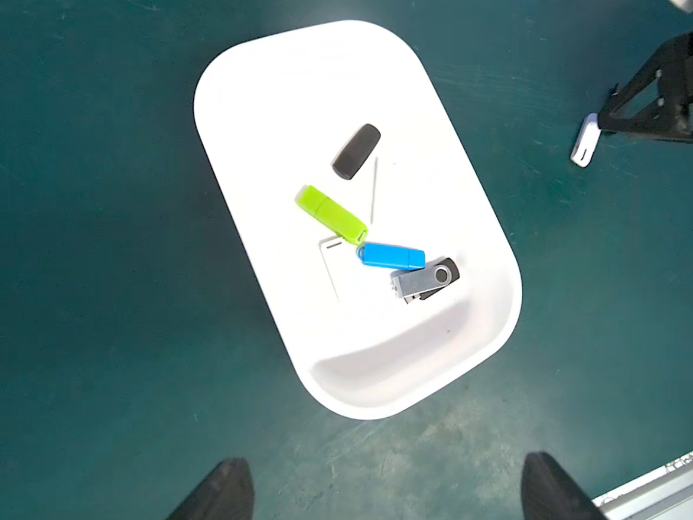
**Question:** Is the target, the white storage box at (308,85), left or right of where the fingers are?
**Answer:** left

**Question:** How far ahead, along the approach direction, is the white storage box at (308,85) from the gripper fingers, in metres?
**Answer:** 0.268 metres

